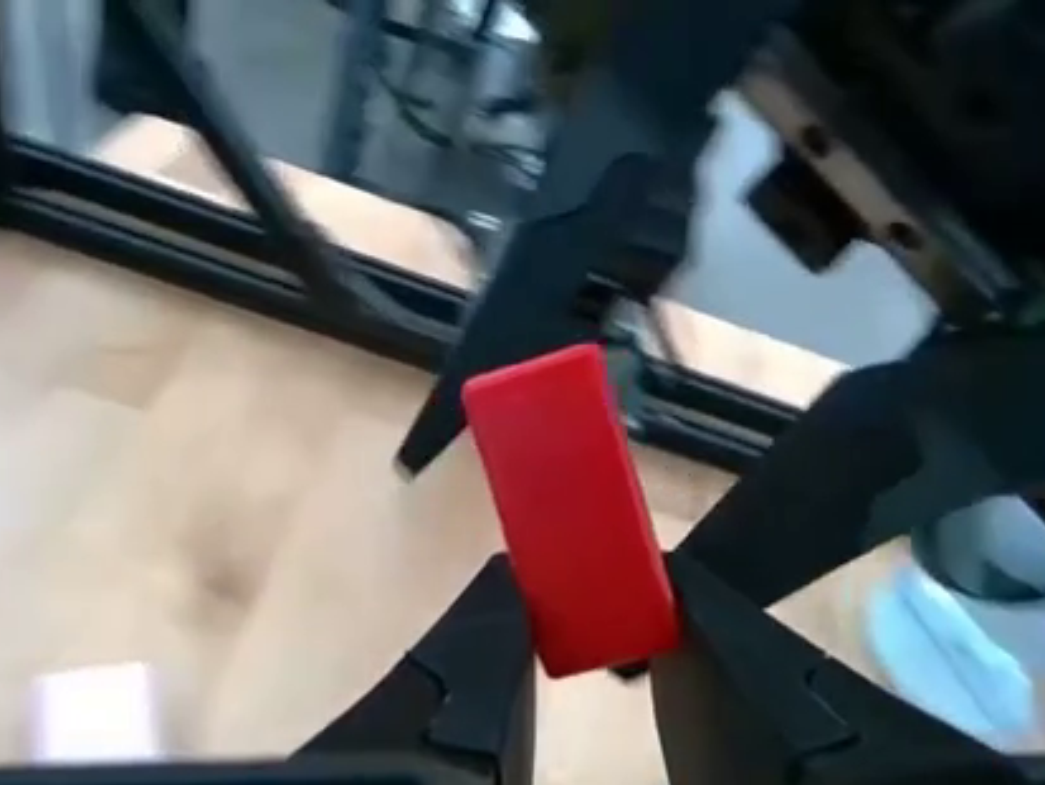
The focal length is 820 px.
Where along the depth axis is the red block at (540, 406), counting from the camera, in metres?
around 0.092 m
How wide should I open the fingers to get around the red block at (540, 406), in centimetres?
around 1.6 cm
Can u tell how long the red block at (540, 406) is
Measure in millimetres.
around 35 mm
